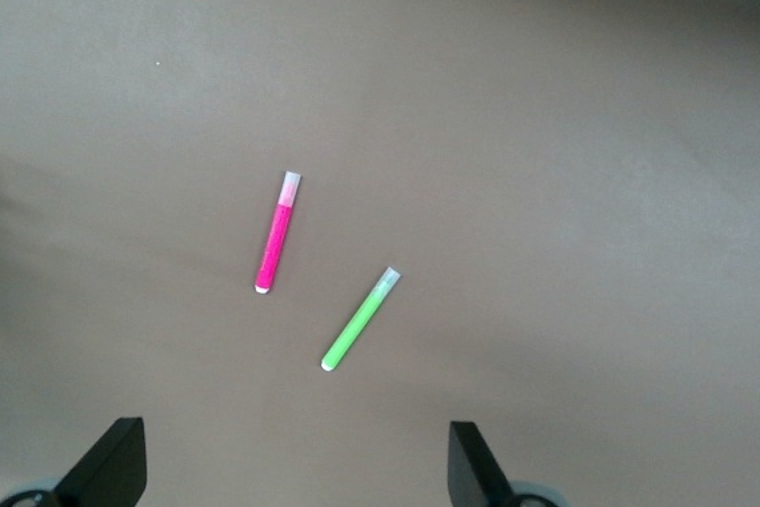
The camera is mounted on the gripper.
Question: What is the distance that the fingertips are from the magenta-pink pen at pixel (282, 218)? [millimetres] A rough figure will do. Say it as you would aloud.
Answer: three hundred ninety-six millimetres

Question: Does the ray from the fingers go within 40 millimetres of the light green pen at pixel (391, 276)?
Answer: nope

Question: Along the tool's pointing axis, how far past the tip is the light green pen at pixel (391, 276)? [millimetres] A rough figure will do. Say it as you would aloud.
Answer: three hundred eighty-six millimetres

